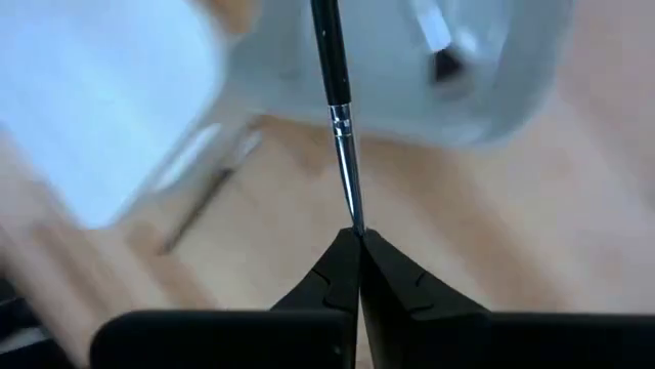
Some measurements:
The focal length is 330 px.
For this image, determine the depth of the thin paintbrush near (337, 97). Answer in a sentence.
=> The camera is 88 millimeters from the thin paintbrush near (337, 97).
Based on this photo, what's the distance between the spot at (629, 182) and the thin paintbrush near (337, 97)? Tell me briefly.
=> approx 207 millimeters
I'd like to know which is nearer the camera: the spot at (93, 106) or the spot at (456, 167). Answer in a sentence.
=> That's the spot at (456, 167).
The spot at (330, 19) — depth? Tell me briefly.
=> Around 82 millimeters.
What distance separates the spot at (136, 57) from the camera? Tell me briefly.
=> Roughly 259 millimeters from the viewpoint.
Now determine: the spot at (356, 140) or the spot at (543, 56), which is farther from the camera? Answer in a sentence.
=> That would be the spot at (356, 140).
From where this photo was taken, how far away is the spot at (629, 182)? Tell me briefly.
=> Looks like 195 millimeters.
